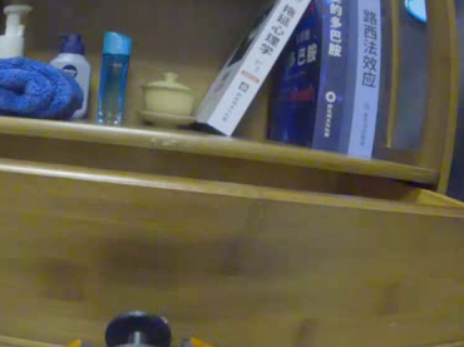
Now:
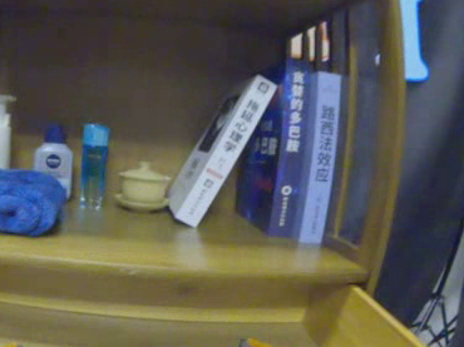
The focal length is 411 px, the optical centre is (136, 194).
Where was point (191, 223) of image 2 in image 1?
[224, 131]
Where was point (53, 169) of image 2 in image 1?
[68, 83]
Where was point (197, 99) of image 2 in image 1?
[226, 22]
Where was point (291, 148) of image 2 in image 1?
[333, 52]
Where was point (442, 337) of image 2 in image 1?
out of view
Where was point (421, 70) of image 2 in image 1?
hidden
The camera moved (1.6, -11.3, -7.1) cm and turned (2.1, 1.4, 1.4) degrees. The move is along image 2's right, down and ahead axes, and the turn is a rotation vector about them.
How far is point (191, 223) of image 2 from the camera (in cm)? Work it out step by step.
Same point in image 1: (224, 131)
Lens distortion: too large to triangulate
Depth by eye ≈ 55.2 cm
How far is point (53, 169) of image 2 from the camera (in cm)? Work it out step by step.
Same point in image 1: (68, 83)
Lens distortion: too large to triangulate
Depth by eye ≈ 63.3 cm
